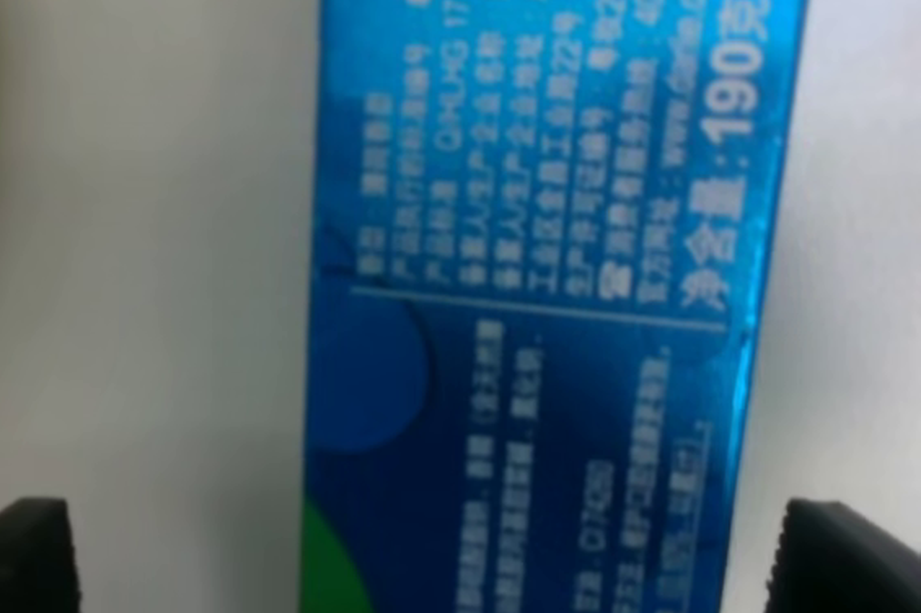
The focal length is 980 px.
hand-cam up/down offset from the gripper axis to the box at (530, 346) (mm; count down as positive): -39
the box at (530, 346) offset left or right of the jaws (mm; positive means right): +7
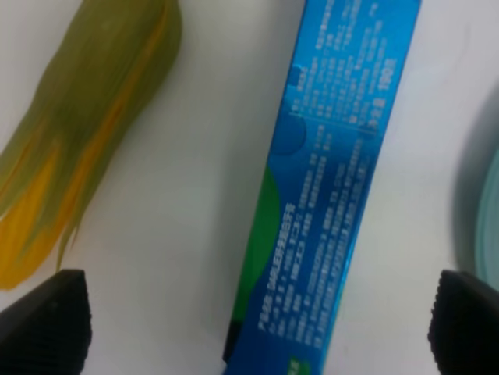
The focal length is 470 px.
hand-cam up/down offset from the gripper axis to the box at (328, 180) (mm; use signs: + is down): -10
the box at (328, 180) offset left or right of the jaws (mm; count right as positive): +26
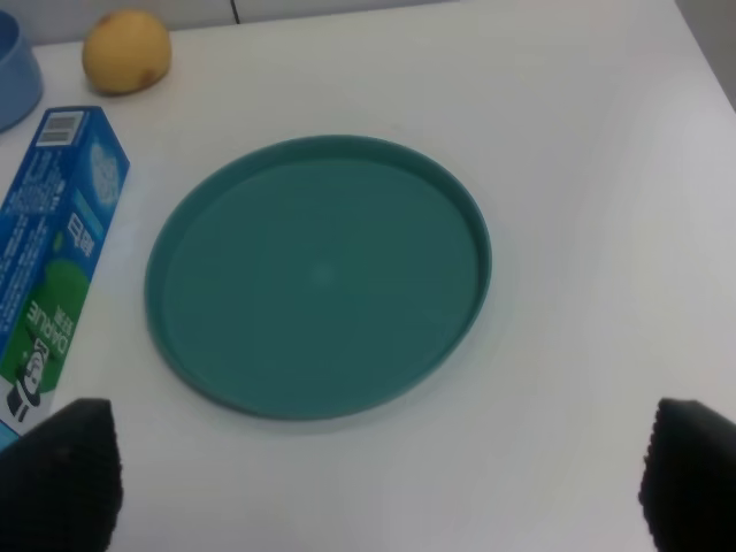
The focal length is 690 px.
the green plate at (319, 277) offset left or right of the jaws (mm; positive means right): -35
